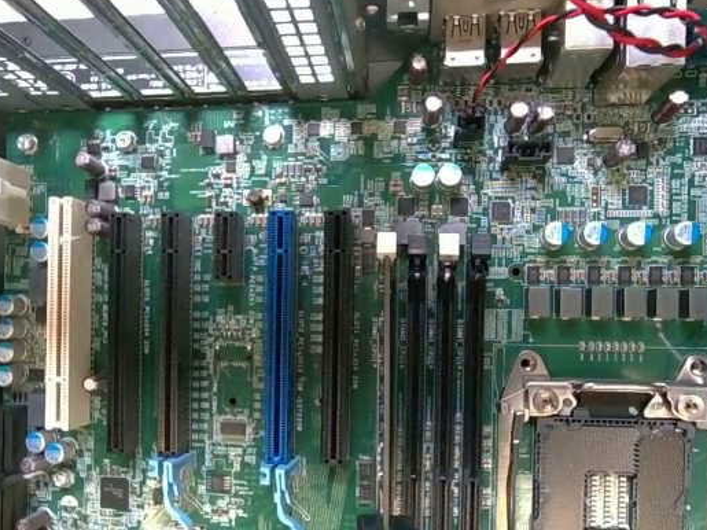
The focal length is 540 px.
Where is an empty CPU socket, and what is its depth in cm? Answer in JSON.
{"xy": [612, 499], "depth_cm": 18.6}
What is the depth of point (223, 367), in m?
0.20
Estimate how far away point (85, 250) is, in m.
0.20
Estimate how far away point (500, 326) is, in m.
0.19
